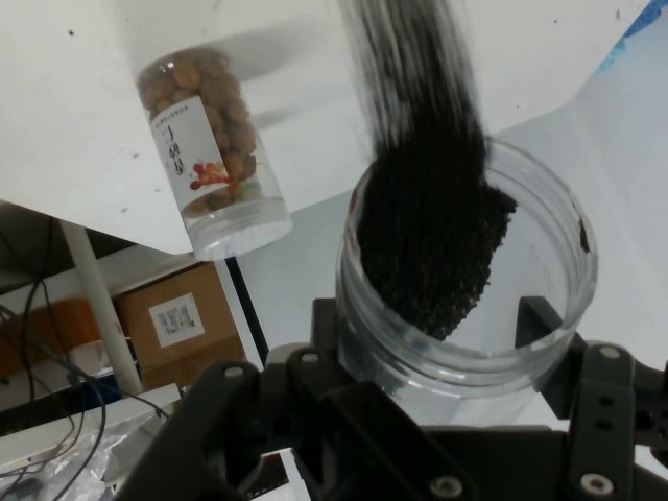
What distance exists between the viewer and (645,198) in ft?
3.15

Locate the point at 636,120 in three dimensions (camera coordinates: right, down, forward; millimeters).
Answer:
(444, -192, 941)

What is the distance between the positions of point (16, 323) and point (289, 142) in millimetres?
948

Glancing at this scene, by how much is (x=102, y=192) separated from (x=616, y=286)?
2.621ft

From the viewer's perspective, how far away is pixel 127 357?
1222mm

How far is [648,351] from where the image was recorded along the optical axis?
3.303ft

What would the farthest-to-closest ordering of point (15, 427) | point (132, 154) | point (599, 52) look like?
point (15, 427), point (599, 52), point (132, 154)

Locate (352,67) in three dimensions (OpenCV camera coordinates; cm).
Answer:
(1.3, -14.4, 49.8)

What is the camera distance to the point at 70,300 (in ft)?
4.17

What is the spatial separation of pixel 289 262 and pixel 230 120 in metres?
0.67

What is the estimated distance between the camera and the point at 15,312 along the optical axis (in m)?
1.27

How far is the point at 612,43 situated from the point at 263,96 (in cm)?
42.3

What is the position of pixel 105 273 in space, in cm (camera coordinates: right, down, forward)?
(-47.0, 4.9, 130.2)

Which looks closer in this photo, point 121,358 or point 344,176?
point 344,176

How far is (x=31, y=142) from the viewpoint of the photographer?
0.42 metres

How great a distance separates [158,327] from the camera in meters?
1.42

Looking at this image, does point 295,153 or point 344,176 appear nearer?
point 295,153

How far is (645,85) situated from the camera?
36.30 inches

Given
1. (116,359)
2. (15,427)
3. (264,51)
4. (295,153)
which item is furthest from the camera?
(15,427)

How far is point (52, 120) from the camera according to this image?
1.340 feet

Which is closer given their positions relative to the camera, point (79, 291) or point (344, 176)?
point (344, 176)

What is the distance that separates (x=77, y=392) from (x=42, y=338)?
0.431 feet

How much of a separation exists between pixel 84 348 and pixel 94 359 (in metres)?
0.07
